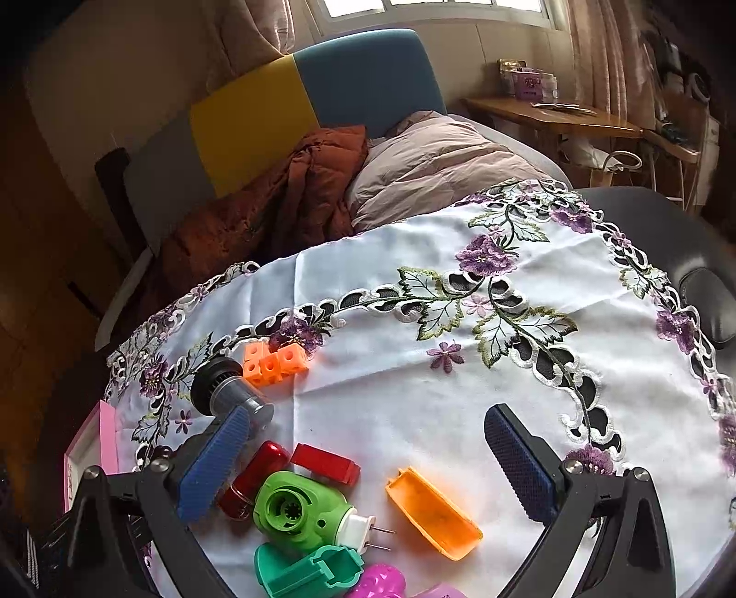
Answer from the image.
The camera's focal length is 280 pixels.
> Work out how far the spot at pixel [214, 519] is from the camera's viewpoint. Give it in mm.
Approx. 168 millimetres
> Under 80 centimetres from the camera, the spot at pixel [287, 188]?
Yes
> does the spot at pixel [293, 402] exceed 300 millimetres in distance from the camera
No
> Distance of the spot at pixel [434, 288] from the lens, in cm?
Approx. 26.3 centimetres
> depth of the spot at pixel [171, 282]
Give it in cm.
Approx. 56.5 centimetres
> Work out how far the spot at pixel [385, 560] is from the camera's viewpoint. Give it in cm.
Approx. 13.2 centimetres
